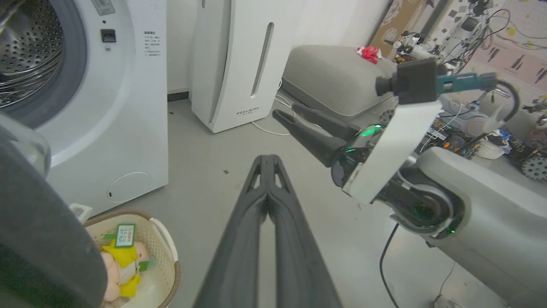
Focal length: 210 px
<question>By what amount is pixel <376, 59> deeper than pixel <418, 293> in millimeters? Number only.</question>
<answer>1072</answer>
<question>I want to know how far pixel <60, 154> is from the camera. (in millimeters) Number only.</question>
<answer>403</answer>
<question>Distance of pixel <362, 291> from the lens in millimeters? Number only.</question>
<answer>626</answer>
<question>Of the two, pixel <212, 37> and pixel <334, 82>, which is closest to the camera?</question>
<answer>pixel <212, 37></answer>
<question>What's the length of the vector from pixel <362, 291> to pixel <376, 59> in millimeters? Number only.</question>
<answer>1741</answer>
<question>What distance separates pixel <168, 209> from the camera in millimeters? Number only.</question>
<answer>651</answer>
